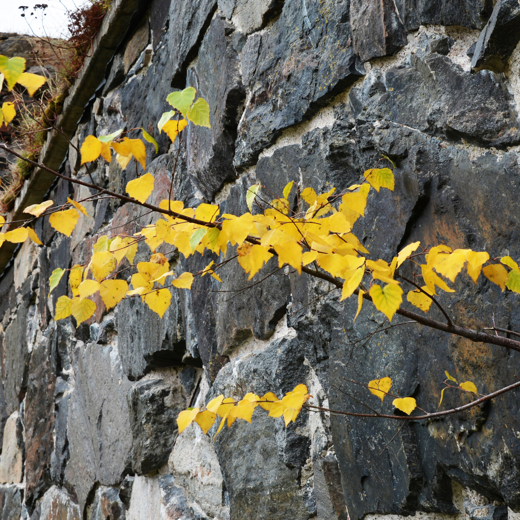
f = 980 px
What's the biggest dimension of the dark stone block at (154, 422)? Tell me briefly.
Estimated 0.32 m.
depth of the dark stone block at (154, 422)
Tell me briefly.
3.31 m from the camera.
